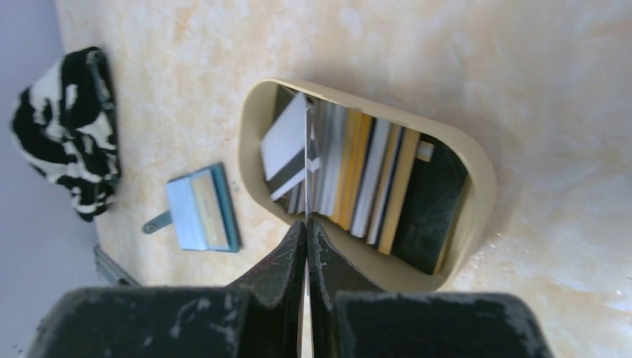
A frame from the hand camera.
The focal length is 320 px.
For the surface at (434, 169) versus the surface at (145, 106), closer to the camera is the surface at (434, 169).
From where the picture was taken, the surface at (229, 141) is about 35.1 centimetres away.
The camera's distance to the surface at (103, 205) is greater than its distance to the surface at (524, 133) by 48.4 centimetres.
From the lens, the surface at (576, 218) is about 16.0 centimetres away.
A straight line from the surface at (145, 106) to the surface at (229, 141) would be 22.3 centimetres long.
